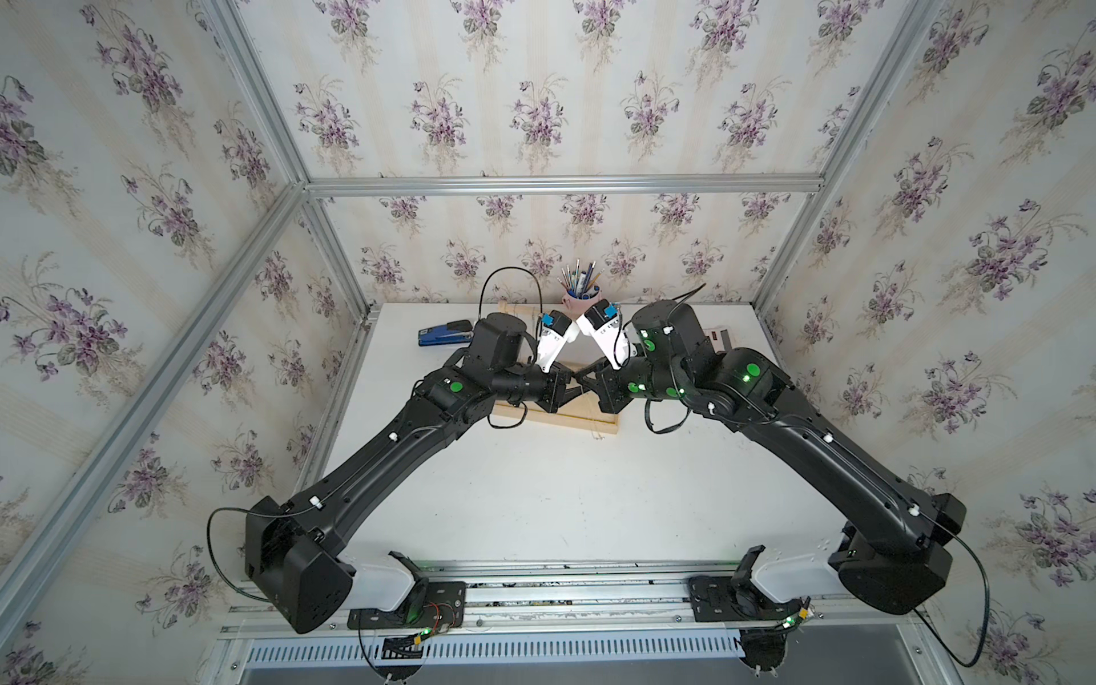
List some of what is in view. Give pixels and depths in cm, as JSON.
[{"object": "pens in pink cup", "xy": [580, 284], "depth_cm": 113.7}]
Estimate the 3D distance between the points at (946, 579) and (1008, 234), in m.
0.555
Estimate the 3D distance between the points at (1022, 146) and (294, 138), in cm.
126.3
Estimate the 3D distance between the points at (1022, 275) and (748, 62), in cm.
57.9
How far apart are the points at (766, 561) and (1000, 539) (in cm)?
35.6
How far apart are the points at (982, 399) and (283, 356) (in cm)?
129.4
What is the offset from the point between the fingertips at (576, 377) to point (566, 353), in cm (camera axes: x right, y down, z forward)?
-1.7, -3.8, -3.0
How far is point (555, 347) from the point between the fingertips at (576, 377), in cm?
6.6
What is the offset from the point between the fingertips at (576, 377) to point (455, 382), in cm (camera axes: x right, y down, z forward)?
-16.4, -0.2, -12.1
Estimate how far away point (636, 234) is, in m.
1.110
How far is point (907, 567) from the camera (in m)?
0.384
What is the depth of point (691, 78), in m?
0.834
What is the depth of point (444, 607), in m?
0.738
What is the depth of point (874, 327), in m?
0.865
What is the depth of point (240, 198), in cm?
80.0
